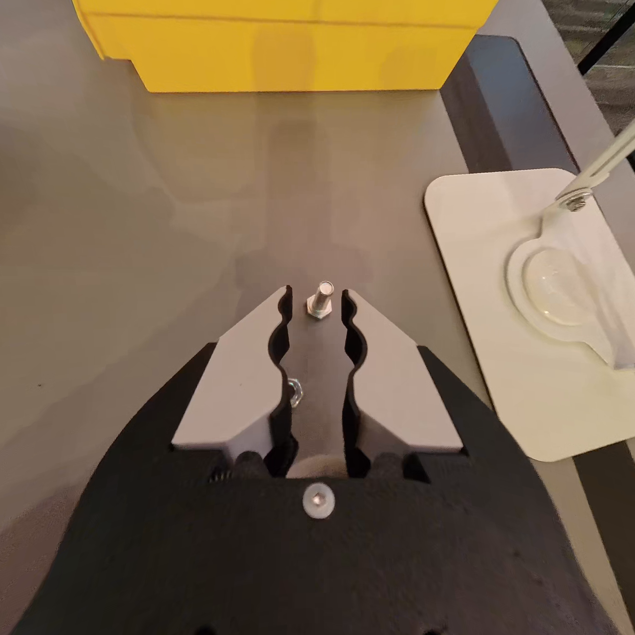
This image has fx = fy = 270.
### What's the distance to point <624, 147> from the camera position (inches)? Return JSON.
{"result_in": 6.8}

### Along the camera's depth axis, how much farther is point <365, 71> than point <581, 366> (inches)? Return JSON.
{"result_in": 1.3}

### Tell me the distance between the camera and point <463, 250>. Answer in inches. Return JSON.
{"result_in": 8.3}

